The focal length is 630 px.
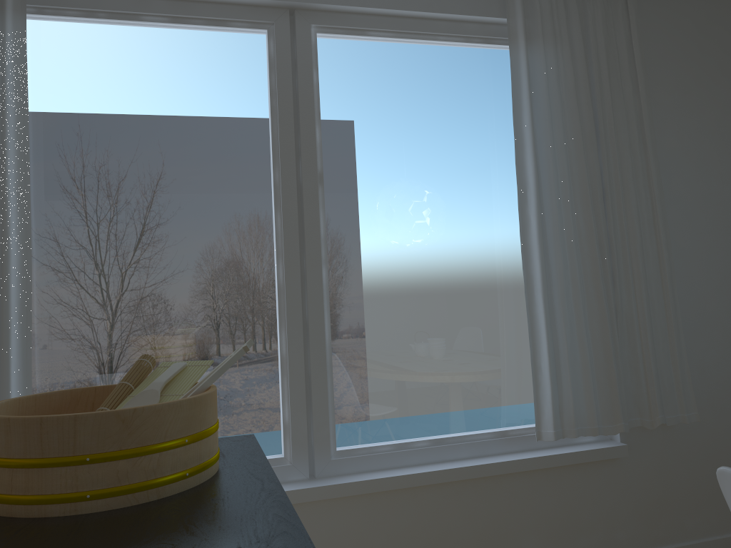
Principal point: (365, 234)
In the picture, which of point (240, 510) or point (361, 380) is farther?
point (361, 380)

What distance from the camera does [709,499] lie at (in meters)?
2.87

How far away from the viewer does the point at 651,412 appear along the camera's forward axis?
2.71 m

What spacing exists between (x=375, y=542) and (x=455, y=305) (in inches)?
39.2

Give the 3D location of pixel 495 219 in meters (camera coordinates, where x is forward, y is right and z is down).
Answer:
(2.84, 0.58, -0.07)

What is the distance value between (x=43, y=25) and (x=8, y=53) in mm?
249

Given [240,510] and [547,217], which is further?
[547,217]

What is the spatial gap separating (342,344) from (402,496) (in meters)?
0.64

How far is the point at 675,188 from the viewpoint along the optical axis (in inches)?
119

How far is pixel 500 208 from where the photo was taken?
9.36 ft

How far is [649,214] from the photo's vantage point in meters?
2.89

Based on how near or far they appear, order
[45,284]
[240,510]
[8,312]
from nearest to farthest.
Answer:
[240,510] → [8,312] → [45,284]

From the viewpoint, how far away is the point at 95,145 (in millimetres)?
2415

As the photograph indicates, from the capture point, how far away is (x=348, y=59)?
108 inches

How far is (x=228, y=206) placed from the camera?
2.53 metres

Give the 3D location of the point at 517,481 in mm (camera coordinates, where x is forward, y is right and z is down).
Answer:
(2626, 630, 1027)

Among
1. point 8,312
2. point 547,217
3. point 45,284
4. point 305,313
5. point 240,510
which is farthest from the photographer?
point 547,217

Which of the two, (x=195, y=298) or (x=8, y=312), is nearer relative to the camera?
(x=8, y=312)

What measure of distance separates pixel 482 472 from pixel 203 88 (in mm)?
1914

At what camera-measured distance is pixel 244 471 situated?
107 centimetres

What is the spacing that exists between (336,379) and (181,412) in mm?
1621

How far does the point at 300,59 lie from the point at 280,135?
34 centimetres

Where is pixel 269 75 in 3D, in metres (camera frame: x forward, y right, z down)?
(2.62, -0.40, -0.66)
